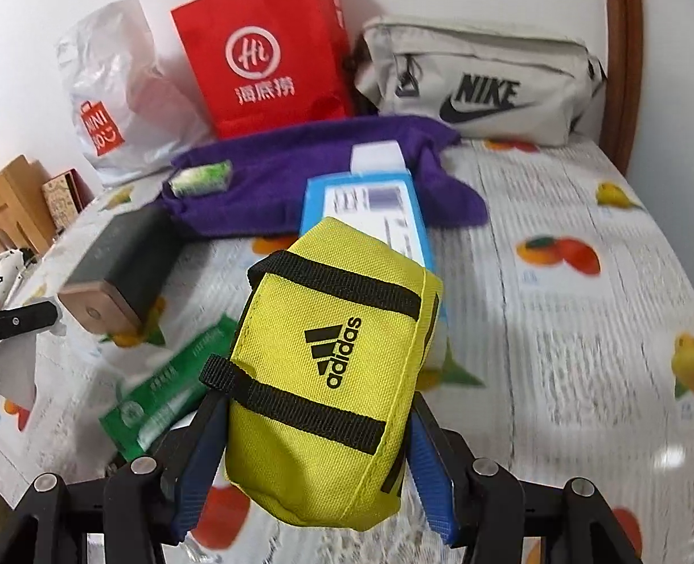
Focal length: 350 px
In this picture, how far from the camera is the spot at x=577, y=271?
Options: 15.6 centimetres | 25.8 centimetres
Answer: 25.8 centimetres
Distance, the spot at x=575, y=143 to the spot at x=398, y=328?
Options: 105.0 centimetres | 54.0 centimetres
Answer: 54.0 centimetres
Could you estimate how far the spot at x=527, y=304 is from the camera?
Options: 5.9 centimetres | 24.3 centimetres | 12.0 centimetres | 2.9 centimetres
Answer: 24.3 centimetres
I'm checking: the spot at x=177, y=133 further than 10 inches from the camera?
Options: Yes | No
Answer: Yes
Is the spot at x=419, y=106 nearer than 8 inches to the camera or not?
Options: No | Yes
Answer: No
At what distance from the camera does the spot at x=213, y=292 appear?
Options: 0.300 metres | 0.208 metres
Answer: 0.300 metres
